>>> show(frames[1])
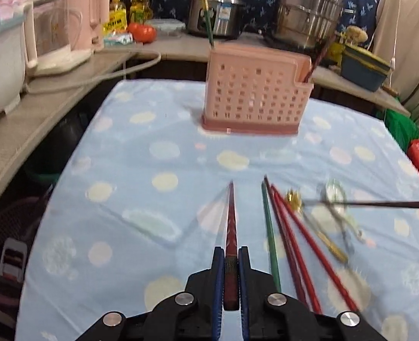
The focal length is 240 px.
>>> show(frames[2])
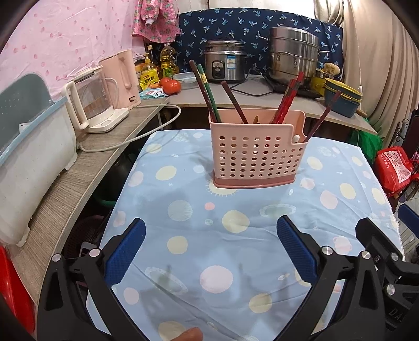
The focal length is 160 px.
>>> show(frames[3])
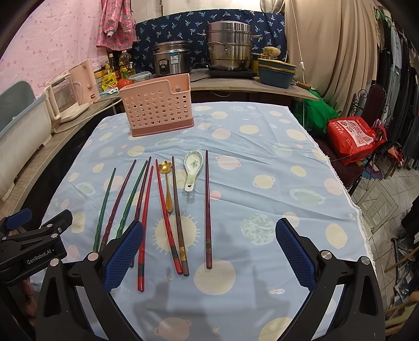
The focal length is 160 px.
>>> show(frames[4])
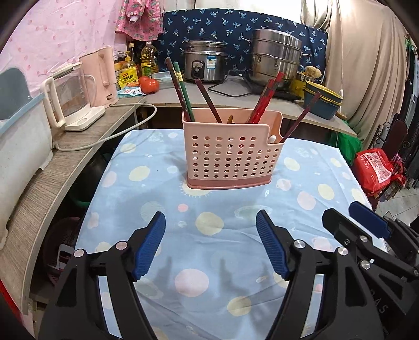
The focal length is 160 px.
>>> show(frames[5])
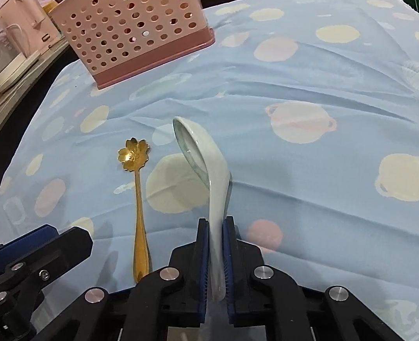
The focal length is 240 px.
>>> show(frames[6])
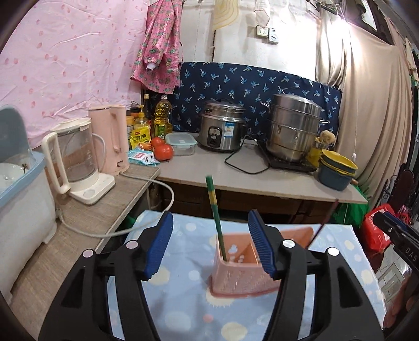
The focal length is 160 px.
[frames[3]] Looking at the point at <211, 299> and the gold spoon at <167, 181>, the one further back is the gold spoon at <167, 181>.
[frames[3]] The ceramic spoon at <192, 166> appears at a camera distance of 31 centimeters.
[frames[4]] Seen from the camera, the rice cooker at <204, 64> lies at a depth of 71 centimeters.
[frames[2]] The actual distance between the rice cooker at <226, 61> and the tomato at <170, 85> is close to 32 centimeters.
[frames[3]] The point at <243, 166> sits 31 centimeters from the camera.
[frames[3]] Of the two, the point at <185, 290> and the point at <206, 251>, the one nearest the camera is the point at <185, 290>.
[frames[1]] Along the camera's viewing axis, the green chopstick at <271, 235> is 26 centimeters out.
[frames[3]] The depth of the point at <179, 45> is 76 centimeters.
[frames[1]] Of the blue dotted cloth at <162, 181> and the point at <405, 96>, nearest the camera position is the blue dotted cloth at <162, 181>.
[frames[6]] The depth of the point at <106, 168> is 47 centimeters.
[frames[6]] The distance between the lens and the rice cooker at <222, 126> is 78 centimeters.
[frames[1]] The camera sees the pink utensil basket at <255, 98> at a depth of 37 centimeters.
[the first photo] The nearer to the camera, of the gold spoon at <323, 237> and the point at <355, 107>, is the gold spoon at <323, 237>.
